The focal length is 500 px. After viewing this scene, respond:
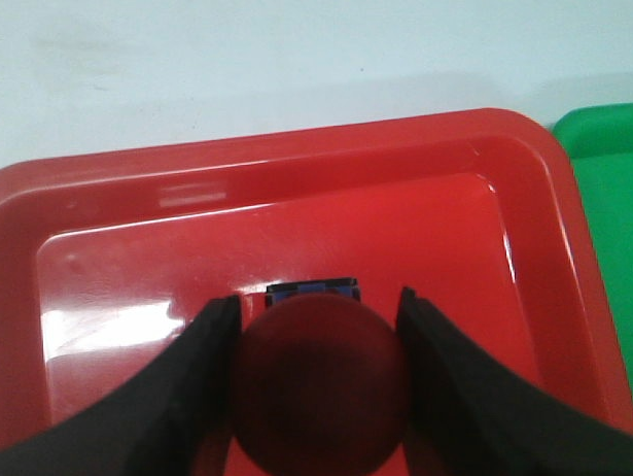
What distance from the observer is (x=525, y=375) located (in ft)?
0.81

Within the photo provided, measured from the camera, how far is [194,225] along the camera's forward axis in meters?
0.23

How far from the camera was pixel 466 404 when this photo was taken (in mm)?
76

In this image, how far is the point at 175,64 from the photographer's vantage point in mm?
242

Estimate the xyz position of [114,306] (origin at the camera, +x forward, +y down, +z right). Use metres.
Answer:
(0.219, 0.029, -0.086)

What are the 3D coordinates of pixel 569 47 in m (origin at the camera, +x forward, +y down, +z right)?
(0.281, -0.107, 0.142)

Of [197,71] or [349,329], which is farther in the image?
[197,71]

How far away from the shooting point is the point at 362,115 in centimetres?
25.5

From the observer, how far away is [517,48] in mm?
275

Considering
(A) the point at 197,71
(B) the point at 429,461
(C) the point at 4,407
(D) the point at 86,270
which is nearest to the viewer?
(B) the point at 429,461

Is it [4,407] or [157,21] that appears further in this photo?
[157,21]

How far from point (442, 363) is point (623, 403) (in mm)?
181

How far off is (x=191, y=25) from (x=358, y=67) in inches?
3.37

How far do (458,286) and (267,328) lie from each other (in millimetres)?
172

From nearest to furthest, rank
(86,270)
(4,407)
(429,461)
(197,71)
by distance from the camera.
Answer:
(429,461), (4,407), (86,270), (197,71)

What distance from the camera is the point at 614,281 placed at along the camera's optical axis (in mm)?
264

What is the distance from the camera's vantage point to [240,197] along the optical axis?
0.748 feet

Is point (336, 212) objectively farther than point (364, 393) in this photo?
Yes

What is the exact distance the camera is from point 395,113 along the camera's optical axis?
0.26m

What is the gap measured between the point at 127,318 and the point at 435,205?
155 mm

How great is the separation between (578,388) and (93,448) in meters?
0.23

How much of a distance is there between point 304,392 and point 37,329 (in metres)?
0.16

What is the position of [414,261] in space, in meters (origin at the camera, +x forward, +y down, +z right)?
(0.252, 0.011, 0.049)
